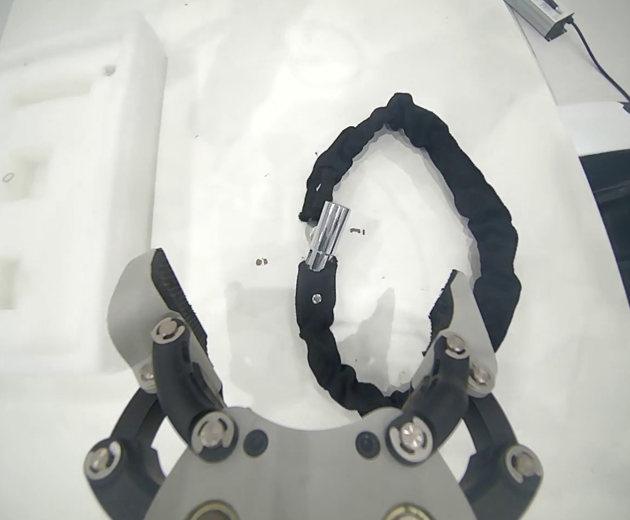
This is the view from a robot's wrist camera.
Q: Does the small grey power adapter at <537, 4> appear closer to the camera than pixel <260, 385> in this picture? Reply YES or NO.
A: NO
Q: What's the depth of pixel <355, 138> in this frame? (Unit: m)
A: 0.211 m
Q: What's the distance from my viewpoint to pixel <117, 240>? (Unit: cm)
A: 18.5 cm
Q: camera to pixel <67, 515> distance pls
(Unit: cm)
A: 18.1 cm
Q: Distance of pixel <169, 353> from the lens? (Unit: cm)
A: 7.5 cm
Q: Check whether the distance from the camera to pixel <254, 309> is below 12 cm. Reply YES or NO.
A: NO
